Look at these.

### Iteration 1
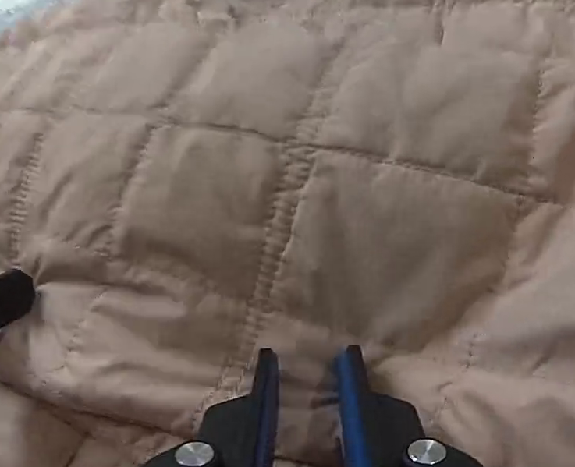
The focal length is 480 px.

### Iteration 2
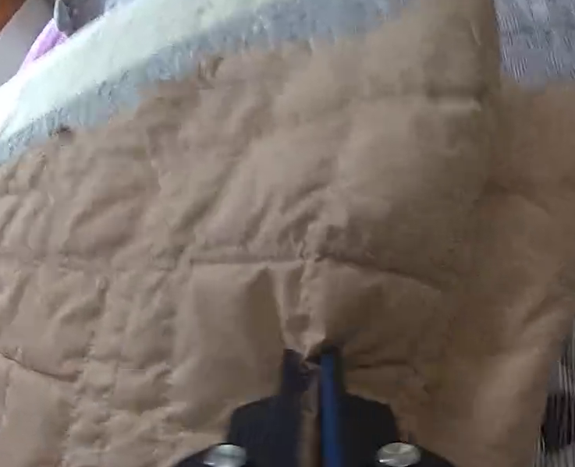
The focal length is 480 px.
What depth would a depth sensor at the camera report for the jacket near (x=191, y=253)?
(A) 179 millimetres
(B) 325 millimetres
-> (A) 179 millimetres
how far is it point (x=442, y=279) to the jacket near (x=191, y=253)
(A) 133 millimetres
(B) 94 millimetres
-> (B) 94 millimetres
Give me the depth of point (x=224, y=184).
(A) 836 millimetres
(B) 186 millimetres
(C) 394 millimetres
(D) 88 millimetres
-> (B) 186 millimetres
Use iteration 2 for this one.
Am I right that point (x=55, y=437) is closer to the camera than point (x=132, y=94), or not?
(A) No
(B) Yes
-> (B) Yes
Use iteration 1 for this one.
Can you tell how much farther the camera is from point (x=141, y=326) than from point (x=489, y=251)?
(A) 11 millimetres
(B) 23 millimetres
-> (B) 23 millimetres
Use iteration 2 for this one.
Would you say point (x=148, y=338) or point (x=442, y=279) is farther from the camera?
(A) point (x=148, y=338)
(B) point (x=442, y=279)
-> (A) point (x=148, y=338)
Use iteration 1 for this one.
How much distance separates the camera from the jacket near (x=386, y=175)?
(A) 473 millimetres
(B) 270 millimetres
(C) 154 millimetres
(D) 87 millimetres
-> (C) 154 millimetres
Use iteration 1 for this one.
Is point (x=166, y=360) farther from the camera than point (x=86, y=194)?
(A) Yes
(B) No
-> (B) No
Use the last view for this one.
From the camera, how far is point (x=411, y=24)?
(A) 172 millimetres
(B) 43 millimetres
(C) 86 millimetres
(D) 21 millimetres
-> (A) 172 millimetres
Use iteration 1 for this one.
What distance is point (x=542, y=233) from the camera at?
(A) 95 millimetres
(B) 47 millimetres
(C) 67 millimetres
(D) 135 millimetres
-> (D) 135 millimetres
